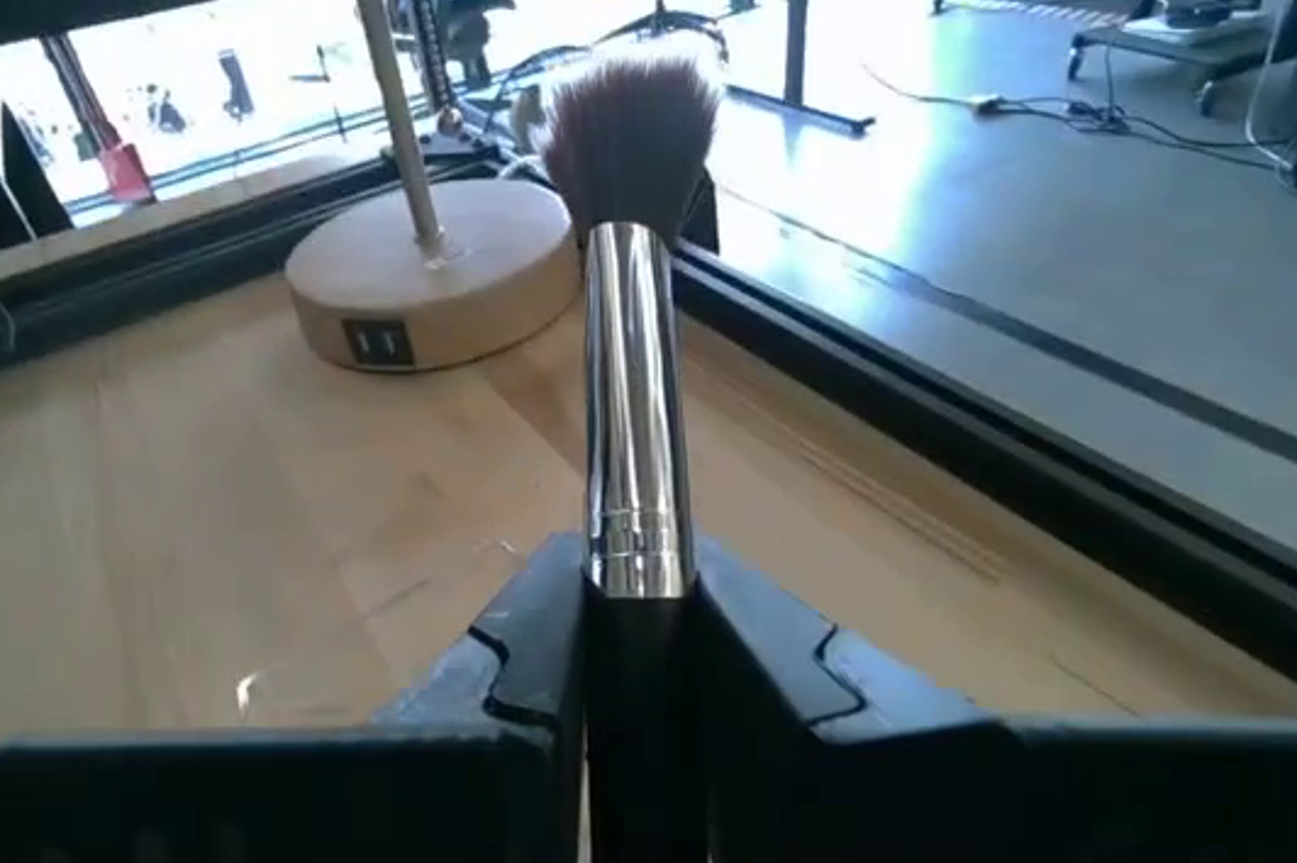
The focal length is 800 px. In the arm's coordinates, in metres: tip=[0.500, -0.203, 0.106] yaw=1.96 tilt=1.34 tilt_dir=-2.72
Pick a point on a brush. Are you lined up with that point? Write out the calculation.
Brush: pixel (637, 374)
Spot straight below the gripper: (637, 562)
Offset right in the image ≈ 0.003 m
Offset up in the image ≈ 0.005 m
Image right, in the arm's axes = (cos(yaw), sin(yaw)) = (cos(1.96), sin(1.96)) = (-0.379, 0.925)
Image up, in the arm's axes = (-sin(yaw), cos(yaw)) = (-0.925, -0.379)
Move = offset right × image right + offset up × image up = 0.003 × (-0.379, 0.925) + 0.005 × (-0.925, -0.379) = (-0.006, 0.001) m
New position = tip + move = (0.500, -0.203) + (-0.006, 0.001) = (0.494, -0.202) m
Distance to move = √((-0.006)² + 0.001²) = 0.006 m
Lined up (within 0.02 m)? 0.006 < 0.02, so yes
